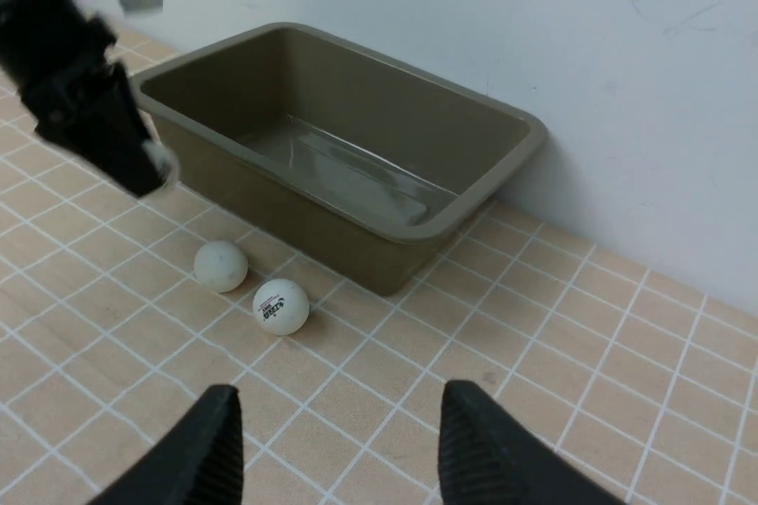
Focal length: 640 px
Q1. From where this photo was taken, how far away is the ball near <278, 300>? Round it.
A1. I'd say 44 centimeters.

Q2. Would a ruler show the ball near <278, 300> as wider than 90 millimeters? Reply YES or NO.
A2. NO

